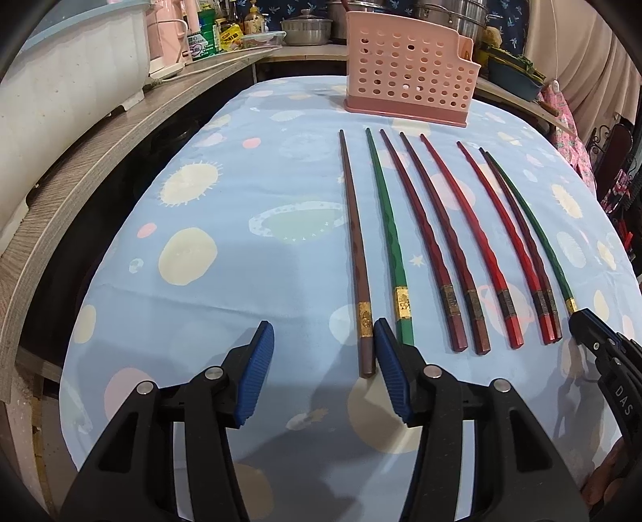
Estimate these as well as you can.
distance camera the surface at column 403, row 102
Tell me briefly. Looks like 266 millimeters.
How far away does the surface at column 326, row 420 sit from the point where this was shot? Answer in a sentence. It's about 99 millimeters away.
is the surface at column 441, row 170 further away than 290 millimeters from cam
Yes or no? no
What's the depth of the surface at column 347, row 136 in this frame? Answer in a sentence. I'd estimate 240 millimeters.
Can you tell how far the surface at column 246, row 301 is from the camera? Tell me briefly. Maybe 136 millimeters.
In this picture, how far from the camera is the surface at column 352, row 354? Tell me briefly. Around 119 millimeters.
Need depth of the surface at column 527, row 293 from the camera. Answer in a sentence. It's 132 millimeters away.
